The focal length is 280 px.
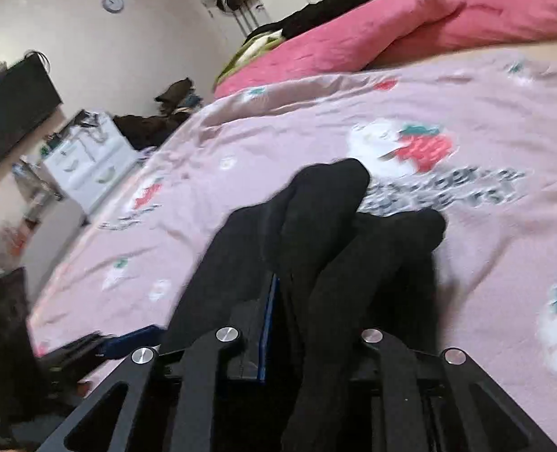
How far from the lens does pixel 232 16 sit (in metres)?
2.46

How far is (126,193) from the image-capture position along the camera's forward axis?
30.91 inches

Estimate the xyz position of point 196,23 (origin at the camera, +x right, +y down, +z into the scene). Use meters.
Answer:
(-1.063, -2.439, 2.613)

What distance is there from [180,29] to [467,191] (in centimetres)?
349.6

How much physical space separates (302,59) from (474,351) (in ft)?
2.39

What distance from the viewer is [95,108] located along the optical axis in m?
1.70

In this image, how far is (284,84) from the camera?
578 mm

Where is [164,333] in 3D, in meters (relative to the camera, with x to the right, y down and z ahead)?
(-0.090, 0.084, 0.194)

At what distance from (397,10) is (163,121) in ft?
6.31

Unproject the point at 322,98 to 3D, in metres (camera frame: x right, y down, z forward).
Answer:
(0.097, -0.290, 0.576)

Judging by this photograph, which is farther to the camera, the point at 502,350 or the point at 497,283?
the point at 497,283

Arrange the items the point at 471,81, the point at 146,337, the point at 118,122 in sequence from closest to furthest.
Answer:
the point at 146,337 → the point at 471,81 → the point at 118,122

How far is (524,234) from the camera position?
0.496 ft

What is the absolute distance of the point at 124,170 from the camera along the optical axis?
1.57 metres

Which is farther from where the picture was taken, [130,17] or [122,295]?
[130,17]

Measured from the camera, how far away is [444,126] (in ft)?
0.97

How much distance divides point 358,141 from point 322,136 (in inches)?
2.98

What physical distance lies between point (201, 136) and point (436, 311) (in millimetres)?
640

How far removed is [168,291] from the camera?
327 mm

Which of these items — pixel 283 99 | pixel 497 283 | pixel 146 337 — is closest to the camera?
pixel 497 283

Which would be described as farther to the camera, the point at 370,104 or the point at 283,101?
the point at 283,101

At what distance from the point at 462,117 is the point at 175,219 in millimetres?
465

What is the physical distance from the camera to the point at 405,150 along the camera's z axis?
0.991ft
